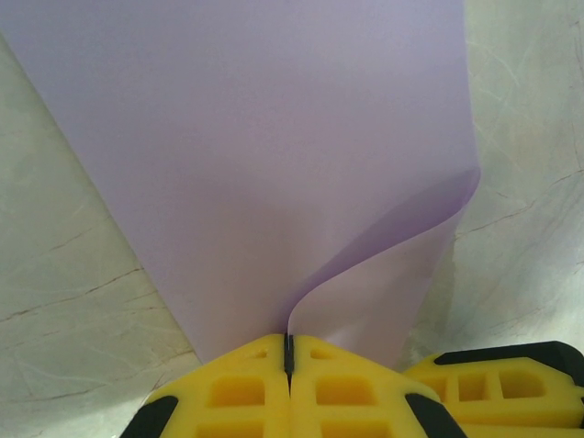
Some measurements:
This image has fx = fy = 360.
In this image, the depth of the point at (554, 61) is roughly 113 mm.
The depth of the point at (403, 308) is 118 mm.
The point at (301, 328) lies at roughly 101 mm from the camera.
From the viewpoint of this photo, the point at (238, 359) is 76 mm away.
